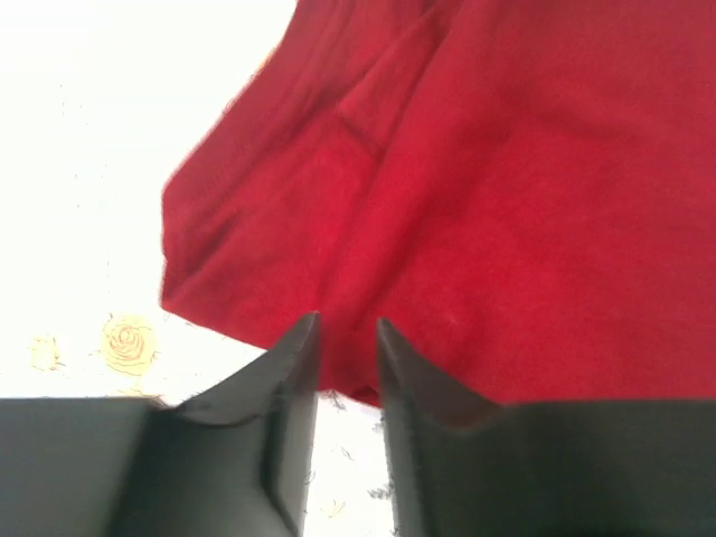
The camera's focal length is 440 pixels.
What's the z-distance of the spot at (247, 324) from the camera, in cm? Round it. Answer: about 19 cm
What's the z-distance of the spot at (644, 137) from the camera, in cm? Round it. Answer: about 17 cm
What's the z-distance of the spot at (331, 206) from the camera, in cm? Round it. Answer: about 19 cm
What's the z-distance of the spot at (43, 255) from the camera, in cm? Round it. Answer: about 20 cm
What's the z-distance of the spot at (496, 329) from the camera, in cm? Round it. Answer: about 18 cm
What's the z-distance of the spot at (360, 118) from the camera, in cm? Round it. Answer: about 18 cm
